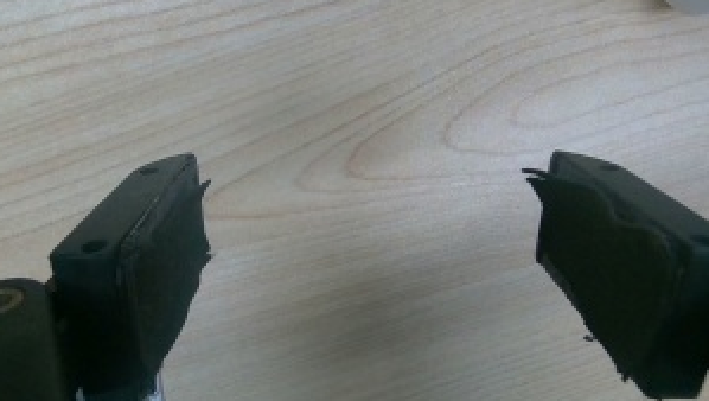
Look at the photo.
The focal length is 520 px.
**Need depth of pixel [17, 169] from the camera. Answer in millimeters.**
roughly 141 millimeters

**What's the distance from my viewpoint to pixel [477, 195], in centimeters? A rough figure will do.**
roughly 16 centimeters

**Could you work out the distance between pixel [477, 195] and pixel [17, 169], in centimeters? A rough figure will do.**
roughly 14 centimeters

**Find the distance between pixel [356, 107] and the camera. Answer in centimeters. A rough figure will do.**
roughly 15 centimeters

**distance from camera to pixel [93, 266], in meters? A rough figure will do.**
roughly 0.07 meters

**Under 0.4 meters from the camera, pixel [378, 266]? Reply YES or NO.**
YES

